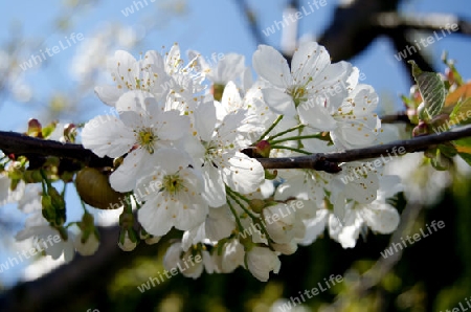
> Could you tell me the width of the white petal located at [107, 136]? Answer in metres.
0.011m
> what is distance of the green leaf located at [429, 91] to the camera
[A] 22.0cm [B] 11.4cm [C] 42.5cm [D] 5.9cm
[A] 22.0cm
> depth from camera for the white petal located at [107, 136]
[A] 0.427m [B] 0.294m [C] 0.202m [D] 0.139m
[C] 0.202m
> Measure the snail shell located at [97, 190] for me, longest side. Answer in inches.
0.6in
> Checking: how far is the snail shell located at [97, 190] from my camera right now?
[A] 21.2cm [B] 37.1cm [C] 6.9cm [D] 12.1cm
[A] 21.2cm
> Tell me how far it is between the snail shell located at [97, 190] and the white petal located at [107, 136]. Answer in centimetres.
1.8cm
